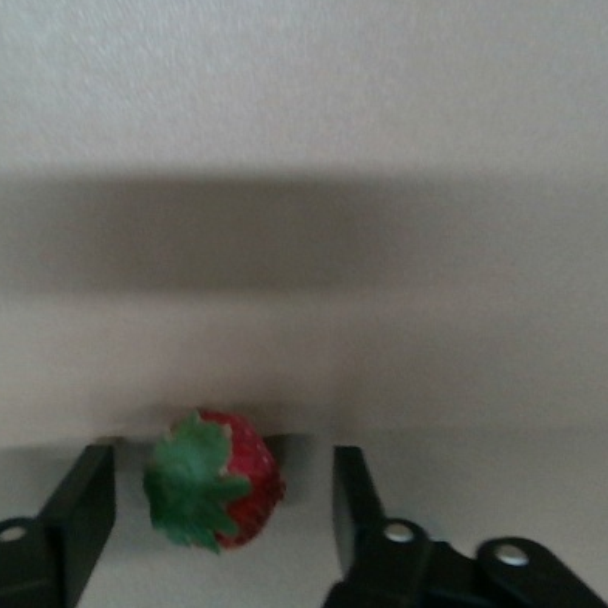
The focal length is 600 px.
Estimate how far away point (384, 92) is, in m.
0.14
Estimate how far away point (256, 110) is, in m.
0.14
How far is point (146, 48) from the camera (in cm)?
13.3
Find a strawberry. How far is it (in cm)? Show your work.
Pixel: (215, 486)
Endpoints: (170, 539), (253, 429)
Span in the image = sqrt((253 - 170)^2 + (539 - 429)^2) = 138 px
Physical span: about 3.1 cm
Distance from the camera = focal length * physical span / span in the image = 600 * 3.1 / 138 = 13.5 cm
